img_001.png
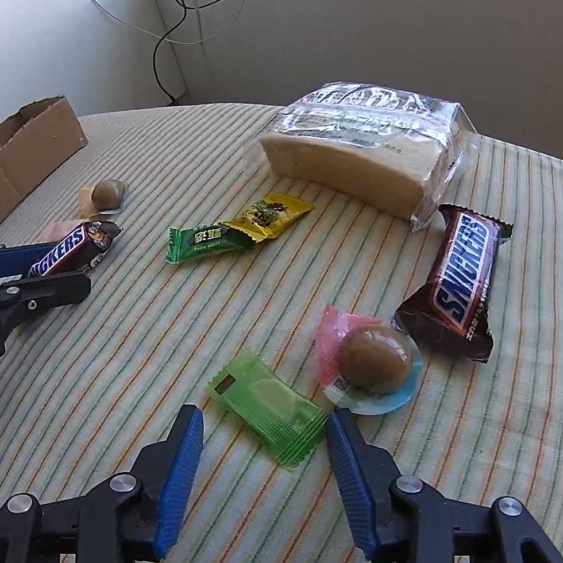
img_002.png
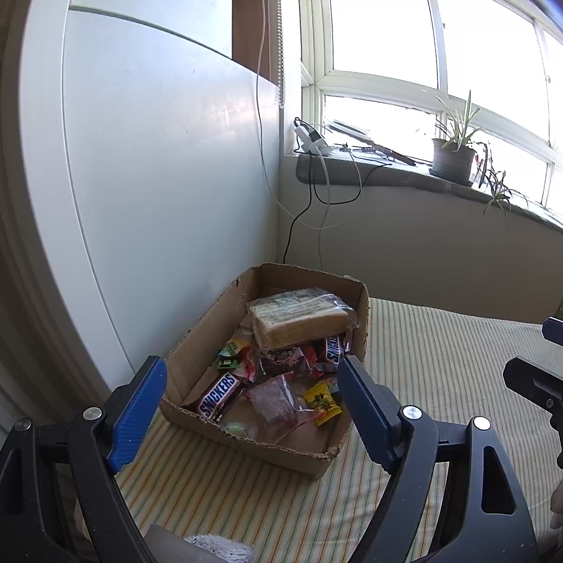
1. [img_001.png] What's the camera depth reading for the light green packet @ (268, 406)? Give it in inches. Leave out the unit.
5.0
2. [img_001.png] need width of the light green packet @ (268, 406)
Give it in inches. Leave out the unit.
0.8
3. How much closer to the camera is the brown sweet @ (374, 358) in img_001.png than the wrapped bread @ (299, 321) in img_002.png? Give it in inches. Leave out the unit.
6.7
